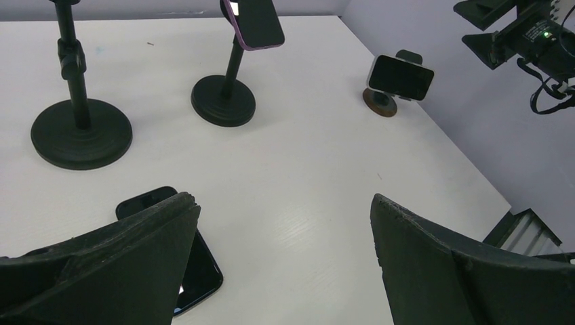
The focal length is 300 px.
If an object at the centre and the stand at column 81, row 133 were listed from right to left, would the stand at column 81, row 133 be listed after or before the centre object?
after
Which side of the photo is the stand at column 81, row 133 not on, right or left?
right
